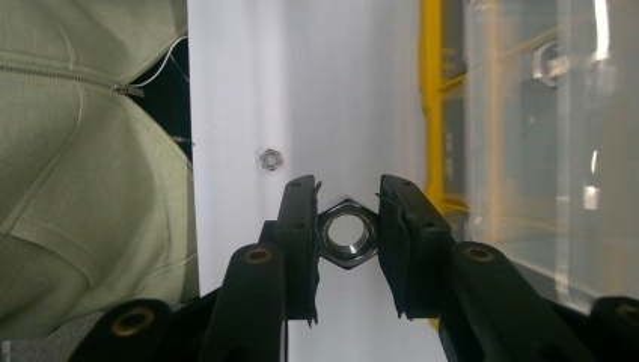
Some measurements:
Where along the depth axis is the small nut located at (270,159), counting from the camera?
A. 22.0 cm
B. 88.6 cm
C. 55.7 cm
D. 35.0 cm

D

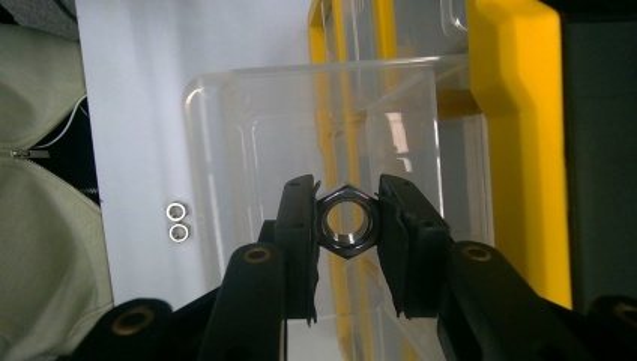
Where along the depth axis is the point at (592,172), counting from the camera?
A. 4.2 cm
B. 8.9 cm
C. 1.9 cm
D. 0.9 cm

B

